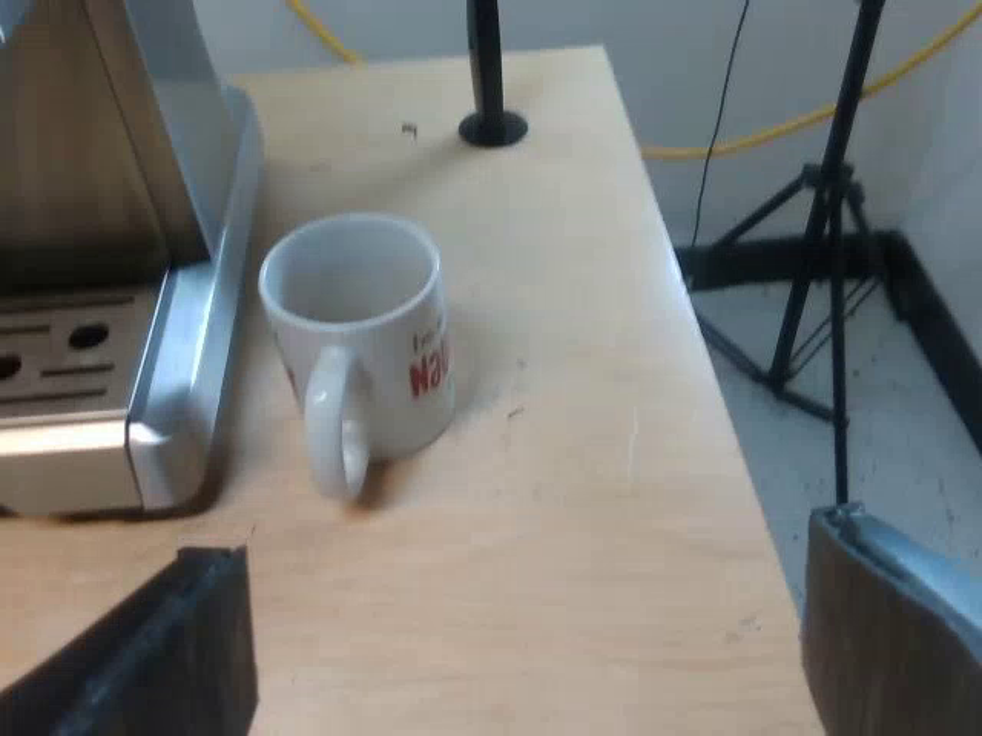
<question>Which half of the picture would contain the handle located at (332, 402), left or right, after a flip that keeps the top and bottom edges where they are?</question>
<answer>Right</answer>
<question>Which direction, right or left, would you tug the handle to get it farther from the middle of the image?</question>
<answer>Left</answer>
